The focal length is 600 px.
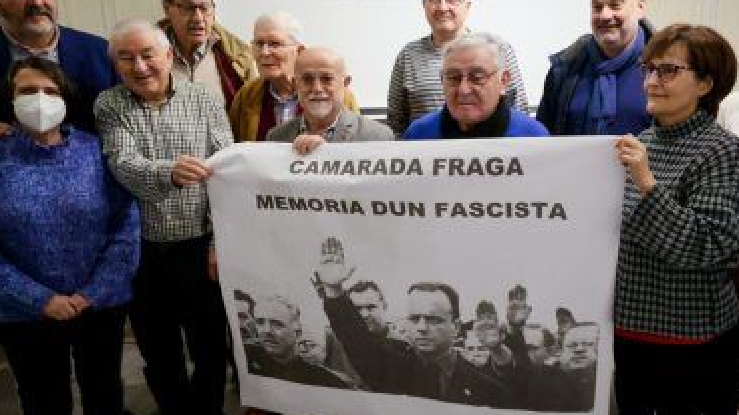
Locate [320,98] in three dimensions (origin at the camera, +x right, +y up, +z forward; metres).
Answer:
(-0.16, 0.37, 2.08)

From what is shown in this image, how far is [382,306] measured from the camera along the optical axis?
182 cm

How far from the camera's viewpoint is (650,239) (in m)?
1.40

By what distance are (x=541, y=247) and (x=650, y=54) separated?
1.87 ft

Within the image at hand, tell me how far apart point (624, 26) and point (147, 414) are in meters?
2.75

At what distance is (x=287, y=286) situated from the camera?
1.93 m

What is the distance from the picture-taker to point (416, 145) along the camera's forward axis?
1.67m

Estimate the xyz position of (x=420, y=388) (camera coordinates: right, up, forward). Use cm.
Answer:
(16, -56, 185)

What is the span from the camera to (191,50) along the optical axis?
2.91 m

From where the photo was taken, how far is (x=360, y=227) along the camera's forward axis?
5.79 ft

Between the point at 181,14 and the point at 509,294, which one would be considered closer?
the point at 509,294

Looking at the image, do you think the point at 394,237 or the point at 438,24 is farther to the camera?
the point at 438,24

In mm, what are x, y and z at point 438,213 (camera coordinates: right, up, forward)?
(197, -17, 1660)

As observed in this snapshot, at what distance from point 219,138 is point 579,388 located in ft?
4.86

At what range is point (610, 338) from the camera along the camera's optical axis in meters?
1.60

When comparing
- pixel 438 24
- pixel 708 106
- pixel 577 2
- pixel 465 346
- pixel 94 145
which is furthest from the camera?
pixel 577 2

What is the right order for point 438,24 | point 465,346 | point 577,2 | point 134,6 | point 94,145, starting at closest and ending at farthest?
point 465,346, point 94,145, point 438,24, point 577,2, point 134,6

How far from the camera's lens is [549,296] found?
5.30 ft

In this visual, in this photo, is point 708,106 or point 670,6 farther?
point 670,6

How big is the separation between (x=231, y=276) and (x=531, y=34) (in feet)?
10.6

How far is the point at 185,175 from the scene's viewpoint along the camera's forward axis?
196cm

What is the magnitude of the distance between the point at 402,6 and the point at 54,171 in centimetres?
304

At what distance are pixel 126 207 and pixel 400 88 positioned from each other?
4.38ft
